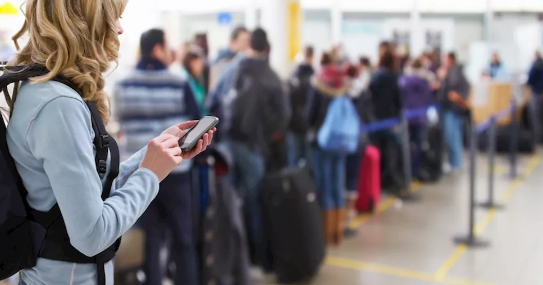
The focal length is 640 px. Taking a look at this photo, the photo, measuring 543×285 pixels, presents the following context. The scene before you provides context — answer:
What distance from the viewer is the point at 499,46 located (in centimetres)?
1462

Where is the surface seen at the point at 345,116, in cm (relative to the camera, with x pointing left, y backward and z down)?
(-64, -555, -23)

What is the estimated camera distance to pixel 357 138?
5.70 m

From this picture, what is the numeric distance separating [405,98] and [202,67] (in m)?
3.18

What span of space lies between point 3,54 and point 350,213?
14.1 ft

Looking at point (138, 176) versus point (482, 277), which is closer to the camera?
point (138, 176)

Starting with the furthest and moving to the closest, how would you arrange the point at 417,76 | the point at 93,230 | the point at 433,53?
the point at 433,53
the point at 417,76
the point at 93,230

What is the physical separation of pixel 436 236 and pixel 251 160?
7.45 ft

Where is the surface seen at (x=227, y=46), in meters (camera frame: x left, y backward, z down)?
(0.55, -8.01, -1.20)

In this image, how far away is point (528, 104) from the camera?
11.2 meters

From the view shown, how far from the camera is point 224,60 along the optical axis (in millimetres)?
6235

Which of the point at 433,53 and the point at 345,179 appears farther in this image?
the point at 433,53

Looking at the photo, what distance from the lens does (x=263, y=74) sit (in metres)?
4.74

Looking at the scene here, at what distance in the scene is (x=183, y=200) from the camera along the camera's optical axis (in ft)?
12.0

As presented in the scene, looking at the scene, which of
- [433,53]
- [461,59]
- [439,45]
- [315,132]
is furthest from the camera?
[461,59]

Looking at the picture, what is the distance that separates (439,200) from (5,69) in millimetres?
6601

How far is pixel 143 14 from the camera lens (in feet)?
25.8

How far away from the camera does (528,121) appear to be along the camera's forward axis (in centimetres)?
1124

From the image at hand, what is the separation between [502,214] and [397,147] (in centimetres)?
149

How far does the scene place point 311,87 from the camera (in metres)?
5.92

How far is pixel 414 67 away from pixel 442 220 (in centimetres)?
236

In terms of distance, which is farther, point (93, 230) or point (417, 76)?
point (417, 76)

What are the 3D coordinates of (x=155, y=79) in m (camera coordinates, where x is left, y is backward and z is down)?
(0.65, -3.59, -0.35)
